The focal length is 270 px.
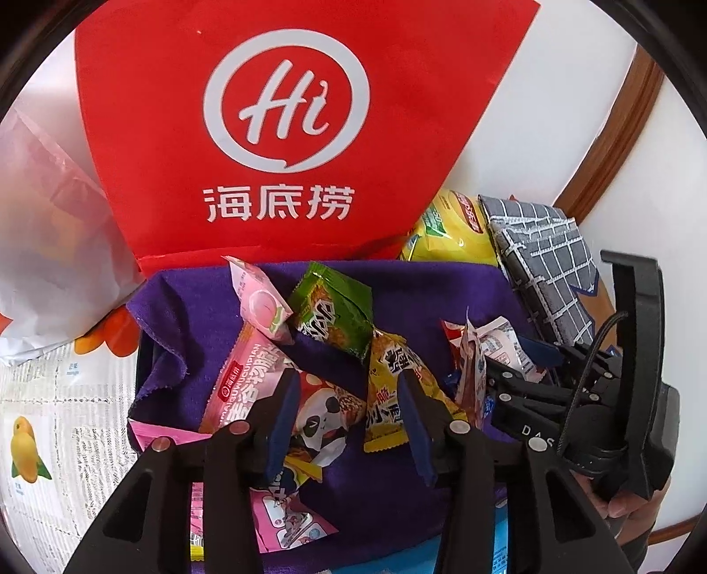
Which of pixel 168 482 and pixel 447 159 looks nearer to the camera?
pixel 168 482

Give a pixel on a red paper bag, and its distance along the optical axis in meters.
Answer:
(287, 133), 0.117 meters

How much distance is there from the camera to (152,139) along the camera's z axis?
0.301 feet

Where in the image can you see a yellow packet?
(393, 389)

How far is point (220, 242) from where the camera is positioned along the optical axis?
17.1 centimetres

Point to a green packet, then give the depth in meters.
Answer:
[336,314], 0.171 meters

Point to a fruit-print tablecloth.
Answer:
(44,420)

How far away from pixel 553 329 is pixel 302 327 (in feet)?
0.794

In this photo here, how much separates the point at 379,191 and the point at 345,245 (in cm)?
5.2

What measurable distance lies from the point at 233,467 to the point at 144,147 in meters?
0.151

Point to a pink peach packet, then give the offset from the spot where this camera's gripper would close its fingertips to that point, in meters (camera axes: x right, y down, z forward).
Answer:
(261, 305), offset (-0.051, -0.036, 0.023)

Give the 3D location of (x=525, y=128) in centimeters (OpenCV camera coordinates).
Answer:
(25.2, -25.6, 26.3)

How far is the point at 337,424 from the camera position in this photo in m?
0.147

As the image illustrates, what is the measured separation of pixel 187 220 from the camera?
0.480ft

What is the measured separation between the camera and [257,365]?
14.3 centimetres

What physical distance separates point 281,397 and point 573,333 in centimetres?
35.4

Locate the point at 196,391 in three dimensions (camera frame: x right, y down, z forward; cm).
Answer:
(-10.6, 5.9, 16.3)

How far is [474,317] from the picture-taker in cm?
24.8

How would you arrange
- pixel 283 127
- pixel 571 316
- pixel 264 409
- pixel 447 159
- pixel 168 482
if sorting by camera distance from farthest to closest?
1. pixel 571 316
2. pixel 447 159
3. pixel 283 127
4. pixel 264 409
5. pixel 168 482

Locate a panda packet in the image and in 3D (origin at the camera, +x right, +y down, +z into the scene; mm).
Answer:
(323, 420), at (-14, 62, 139)

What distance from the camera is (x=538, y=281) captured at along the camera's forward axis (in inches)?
9.07

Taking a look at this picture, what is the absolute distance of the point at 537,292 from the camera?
23.1cm

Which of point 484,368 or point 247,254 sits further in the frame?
point 247,254
